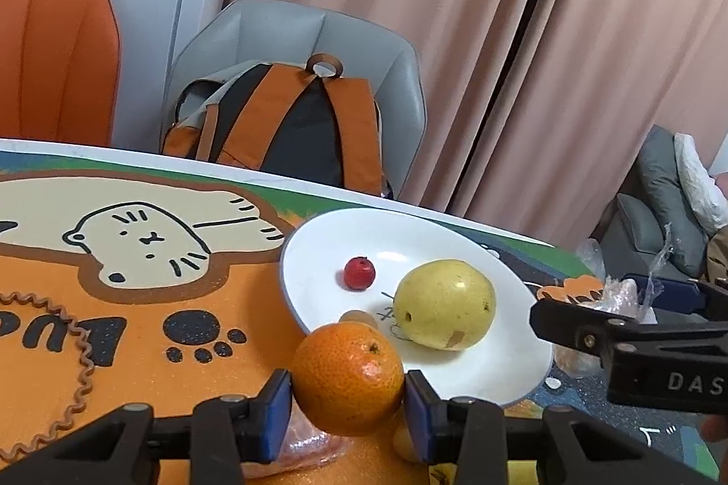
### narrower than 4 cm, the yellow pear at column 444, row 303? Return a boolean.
false

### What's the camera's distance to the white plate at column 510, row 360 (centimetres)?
30.3 cm from the camera.

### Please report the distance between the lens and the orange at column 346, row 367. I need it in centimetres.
13.5 cm or so.

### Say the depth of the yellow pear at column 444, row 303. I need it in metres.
Estimated at 0.273 m.

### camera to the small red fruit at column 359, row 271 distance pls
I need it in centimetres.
It's about 32.8 cm away.

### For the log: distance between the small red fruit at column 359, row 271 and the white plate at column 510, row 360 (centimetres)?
Just about 13.0 cm.

